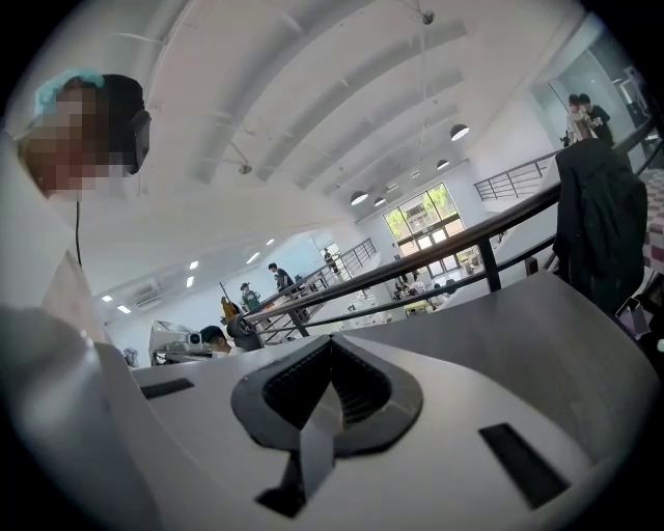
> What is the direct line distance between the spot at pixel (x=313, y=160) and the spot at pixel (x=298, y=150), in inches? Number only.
20.3
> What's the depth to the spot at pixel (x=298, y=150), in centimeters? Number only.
276.6
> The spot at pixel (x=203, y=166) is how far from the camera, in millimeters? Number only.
1879
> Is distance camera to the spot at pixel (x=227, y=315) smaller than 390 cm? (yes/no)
yes
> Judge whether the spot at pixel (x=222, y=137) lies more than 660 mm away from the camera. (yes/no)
yes
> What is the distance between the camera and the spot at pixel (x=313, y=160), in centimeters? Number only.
320.3
